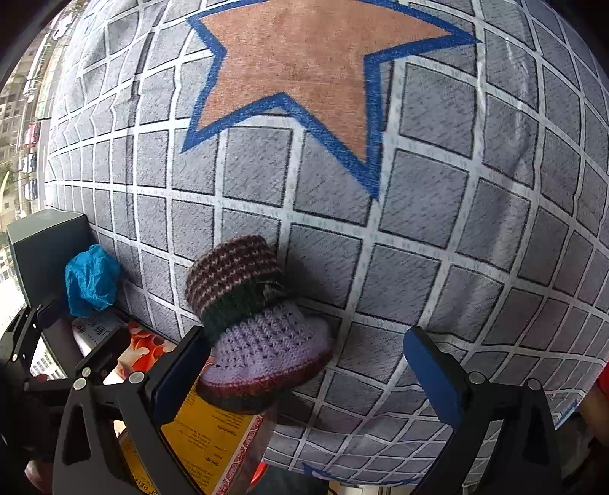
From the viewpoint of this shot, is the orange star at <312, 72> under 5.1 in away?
Yep.

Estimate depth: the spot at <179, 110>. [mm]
About 76 mm.

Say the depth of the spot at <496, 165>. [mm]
About 55 mm.

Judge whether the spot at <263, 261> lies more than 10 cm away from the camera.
Nope.

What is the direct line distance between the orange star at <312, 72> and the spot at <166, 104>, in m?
About 0.070 m.

